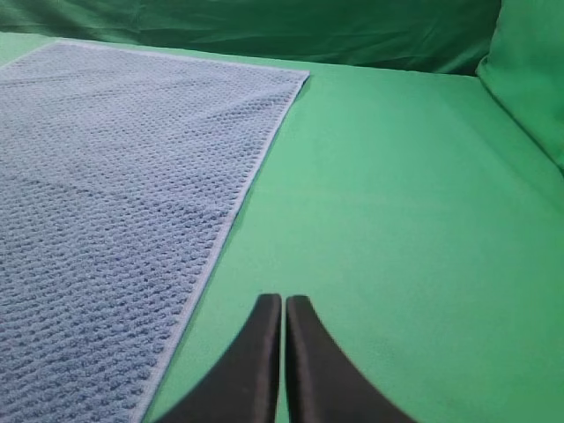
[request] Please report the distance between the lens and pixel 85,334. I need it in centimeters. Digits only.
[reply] 26.4
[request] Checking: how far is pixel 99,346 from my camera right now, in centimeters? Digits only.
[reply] 25.8
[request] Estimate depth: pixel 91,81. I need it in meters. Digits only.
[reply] 0.571
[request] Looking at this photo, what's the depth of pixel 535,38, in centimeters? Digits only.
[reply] 50.9
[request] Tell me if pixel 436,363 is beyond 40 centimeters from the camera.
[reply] Nope
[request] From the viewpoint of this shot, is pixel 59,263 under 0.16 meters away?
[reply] Nope
